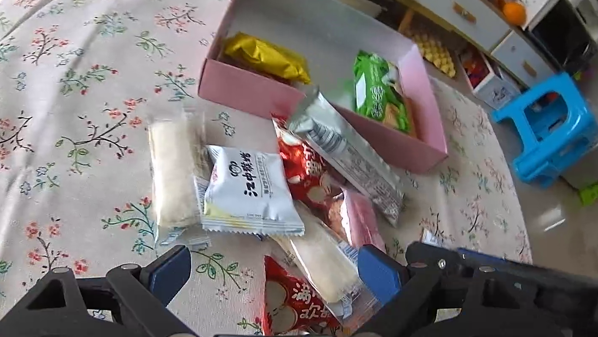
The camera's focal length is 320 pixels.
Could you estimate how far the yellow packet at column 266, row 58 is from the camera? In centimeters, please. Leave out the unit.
25.8
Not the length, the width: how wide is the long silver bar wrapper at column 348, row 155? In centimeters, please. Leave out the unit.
3.3
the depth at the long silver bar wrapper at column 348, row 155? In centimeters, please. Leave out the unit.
22.9
